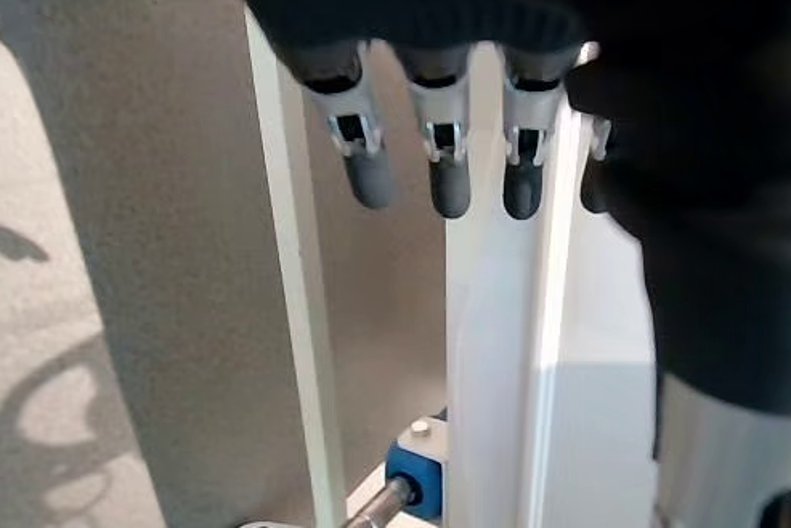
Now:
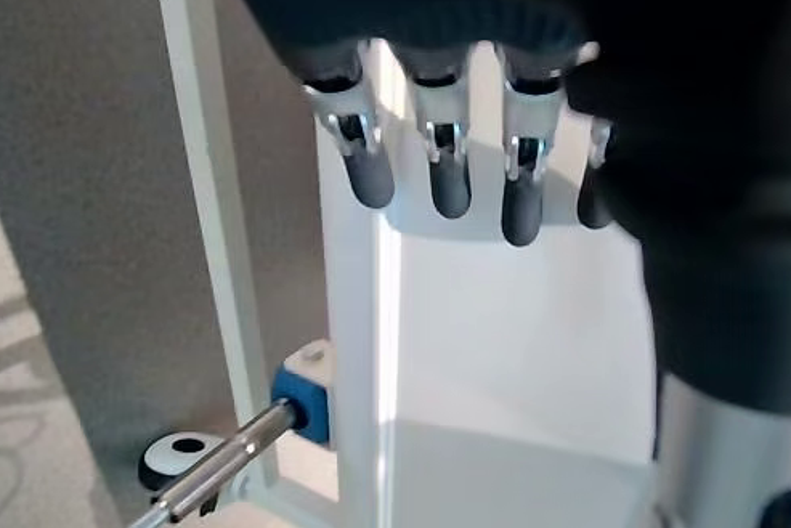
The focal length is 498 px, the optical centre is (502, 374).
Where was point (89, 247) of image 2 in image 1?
[178, 347]
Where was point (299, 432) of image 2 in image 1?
[411, 510]
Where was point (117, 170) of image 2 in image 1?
[205, 274]
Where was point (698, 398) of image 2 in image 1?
on the gripper
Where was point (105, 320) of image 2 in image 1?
[190, 414]
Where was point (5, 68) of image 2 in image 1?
[110, 189]
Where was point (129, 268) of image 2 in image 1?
[212, 364]
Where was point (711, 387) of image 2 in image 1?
on the gripper
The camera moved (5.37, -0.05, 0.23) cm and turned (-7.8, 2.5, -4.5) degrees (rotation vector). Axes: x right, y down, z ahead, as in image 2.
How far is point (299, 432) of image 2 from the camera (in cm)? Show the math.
Match in image 1: (411, 510)
Lens distortion: small
Corrected for the turn = (411, 510) rotated by (7.8, -2.5, 4.5) degrees = (383, 432)
Parallax in x = 383 - 299 = 84 px
Pixels from centre = 383 - 502 = -119 px
Depth = (focal length × move right - pixels from centre × move ahead) / parallax = (498 × 5.37 - (-119) × 0.23) / 84 = (2674.26 - (-27.37)) / 84 = 2701.63 / 84 = 32.2 cm
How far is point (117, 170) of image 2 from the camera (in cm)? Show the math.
Match in image 1: (205, 274)
Lens distortion: small
Corrected for the turn = (205, 274) rotated by (7.8, -2.5, 4.5) degrees = (174, 171)
Parallax in x = 174 - 117 = 57 px
Pixels from centre = 174 - 502 = -328 px
Depth = (focal length × move right - pixels from centre × move ahead) / parallax = (498 × 5.37 - (-328) × 0.23) / 57 = (2674.26 - (-75.44)) / 57 = 2749.7 / 57 = 48.2 cm
